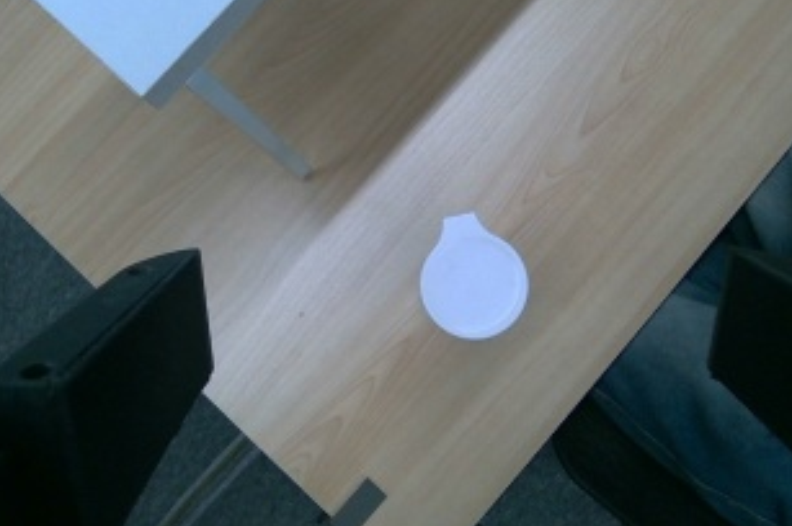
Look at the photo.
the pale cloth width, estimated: Not in view
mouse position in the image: Mouse not visible
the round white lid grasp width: 63 mm
